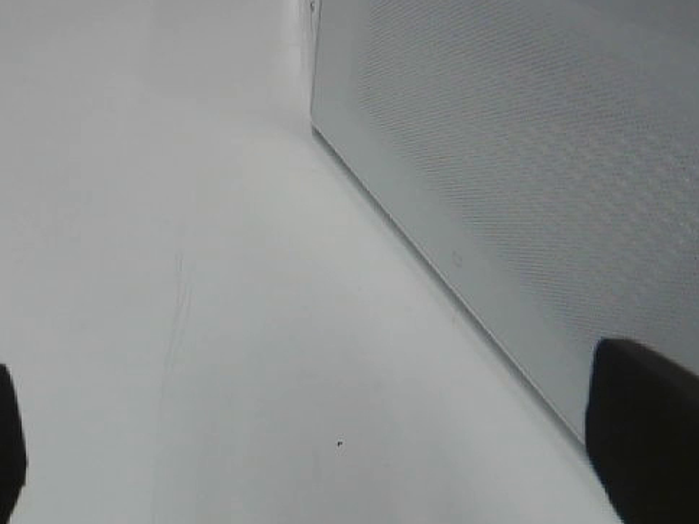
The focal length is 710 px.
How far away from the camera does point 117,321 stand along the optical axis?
0.392 m

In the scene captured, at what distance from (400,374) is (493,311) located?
0.208 feet

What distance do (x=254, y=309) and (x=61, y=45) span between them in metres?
0.304

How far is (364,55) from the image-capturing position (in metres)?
0.410

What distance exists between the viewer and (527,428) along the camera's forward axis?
0.370m

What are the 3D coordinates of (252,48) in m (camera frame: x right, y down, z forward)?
(-0.078, -0.172, 0.563)

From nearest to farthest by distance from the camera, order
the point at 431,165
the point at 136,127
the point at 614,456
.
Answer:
1. the point at 614,456
2. the point at 431,165
3. the point at 136,127

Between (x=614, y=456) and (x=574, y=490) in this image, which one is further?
(x=574, y=490)

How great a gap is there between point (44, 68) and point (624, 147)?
43.9cm

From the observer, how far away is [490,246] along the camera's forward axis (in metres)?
0.373

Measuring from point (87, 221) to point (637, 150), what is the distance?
0.319 m

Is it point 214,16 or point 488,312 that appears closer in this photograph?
point 488,312

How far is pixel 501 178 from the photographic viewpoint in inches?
13.36

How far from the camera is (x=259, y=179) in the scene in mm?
470

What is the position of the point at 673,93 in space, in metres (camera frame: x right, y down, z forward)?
(0.107, -0.056, 0.243)

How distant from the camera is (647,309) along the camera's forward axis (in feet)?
0.958

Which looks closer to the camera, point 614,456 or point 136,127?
point 614,456

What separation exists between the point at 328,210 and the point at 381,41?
116mm

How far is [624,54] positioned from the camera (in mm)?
253

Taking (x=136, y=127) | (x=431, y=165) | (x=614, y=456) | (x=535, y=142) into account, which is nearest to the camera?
(x=614, y=456)

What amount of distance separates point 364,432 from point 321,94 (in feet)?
0.741

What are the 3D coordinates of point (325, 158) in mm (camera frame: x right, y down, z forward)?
(-16, -72, 488)

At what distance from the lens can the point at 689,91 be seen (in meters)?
0.238
